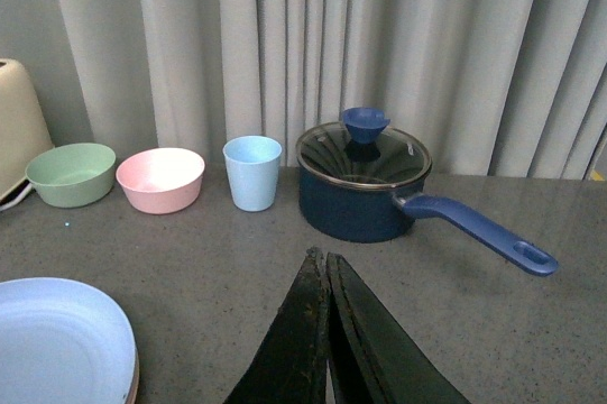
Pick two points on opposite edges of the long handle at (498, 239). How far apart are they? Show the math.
Actual span ≈ 16.5 cm
Endpoints: (407, 196), (557, 267)
Span in pixels = √((557 - 407)² + (267 - 196)²) = 166 px
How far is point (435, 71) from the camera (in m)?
0.631
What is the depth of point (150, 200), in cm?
56.7
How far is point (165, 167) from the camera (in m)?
0.654
